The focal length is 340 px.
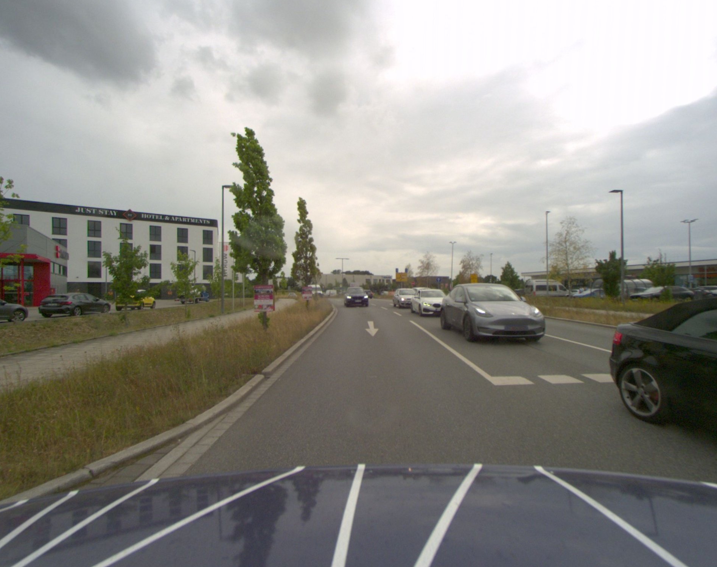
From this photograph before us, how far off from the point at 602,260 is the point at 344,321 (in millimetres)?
26572

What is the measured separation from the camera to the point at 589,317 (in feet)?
51.0

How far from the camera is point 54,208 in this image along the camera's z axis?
170ft

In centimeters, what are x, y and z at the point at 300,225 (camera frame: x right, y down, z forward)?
(-372, -370, 2215)

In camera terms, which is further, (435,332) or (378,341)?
(435,332)

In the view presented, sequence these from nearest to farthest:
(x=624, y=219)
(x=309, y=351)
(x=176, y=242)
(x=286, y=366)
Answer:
(x=286, y=366) → (x=309, y=351) → (x=624, y=219) → (x=176, y=242)

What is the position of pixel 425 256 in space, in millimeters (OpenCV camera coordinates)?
(11978, -4776, 61208)

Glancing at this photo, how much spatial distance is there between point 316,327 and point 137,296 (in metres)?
10.7

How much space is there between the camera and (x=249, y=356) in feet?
24.7

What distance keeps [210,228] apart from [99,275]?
1835 cm

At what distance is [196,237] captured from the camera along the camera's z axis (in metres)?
61.7

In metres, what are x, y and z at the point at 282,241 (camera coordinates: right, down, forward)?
(-2.48, -1.36, 11.33)

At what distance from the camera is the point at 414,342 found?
10.3 metres

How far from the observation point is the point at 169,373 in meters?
5.84

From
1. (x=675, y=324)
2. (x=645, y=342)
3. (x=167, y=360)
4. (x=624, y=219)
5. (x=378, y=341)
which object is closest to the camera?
(x=675, y=324)

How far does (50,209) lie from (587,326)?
67636mm

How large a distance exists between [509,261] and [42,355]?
158ft

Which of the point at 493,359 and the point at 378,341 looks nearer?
the point at 493,359

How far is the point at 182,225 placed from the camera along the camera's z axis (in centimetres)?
6059

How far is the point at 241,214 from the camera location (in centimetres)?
1095

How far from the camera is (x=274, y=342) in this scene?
850cm

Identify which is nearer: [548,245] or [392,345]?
[392,345]

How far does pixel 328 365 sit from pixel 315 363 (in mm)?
458
